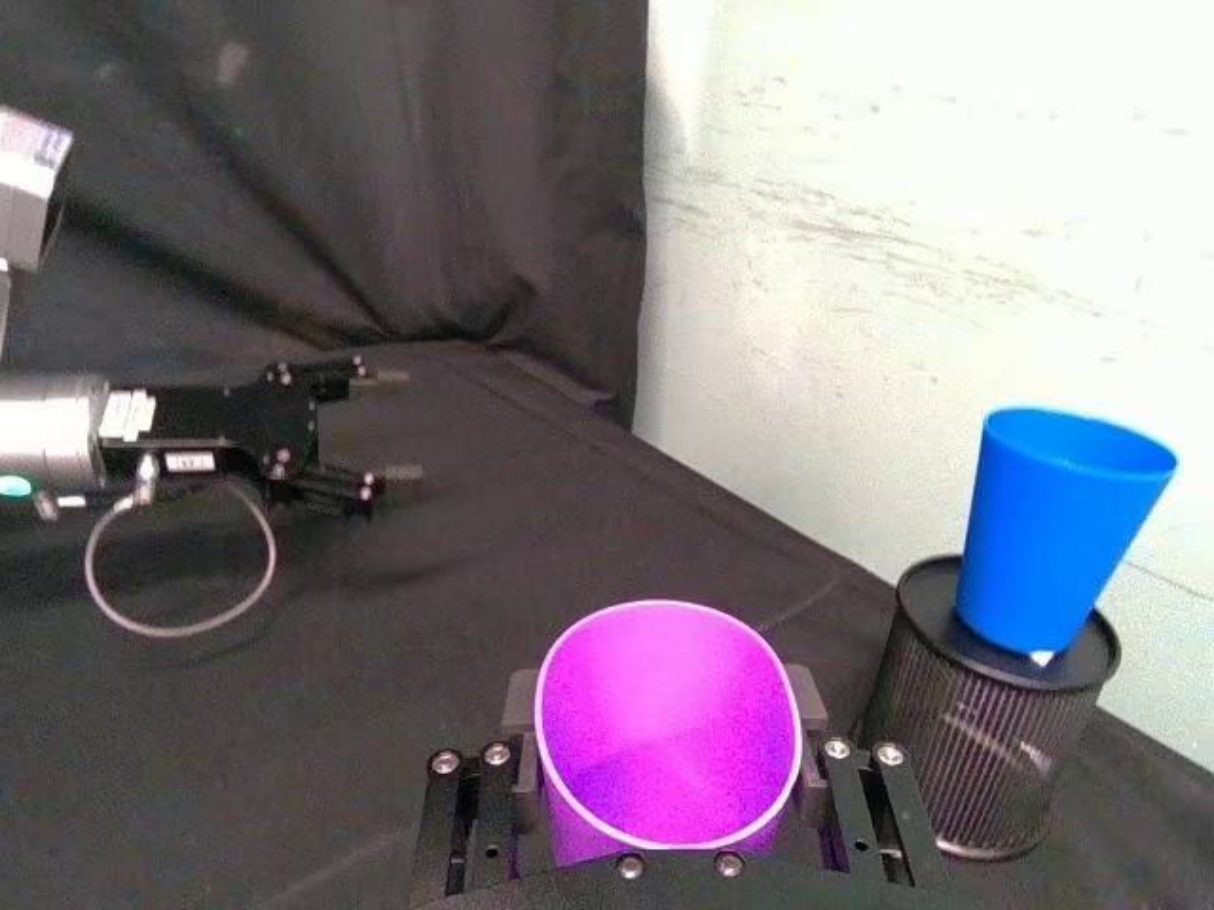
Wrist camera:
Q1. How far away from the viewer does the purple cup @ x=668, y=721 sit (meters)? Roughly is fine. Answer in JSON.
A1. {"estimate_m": 0.17}

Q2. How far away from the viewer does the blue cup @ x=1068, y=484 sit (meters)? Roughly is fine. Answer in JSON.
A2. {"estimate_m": 0.25}

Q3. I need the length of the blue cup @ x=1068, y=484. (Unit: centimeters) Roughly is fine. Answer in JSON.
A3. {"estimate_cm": 9}

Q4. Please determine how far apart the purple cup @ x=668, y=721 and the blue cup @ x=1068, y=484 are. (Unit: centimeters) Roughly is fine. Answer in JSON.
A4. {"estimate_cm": 17}

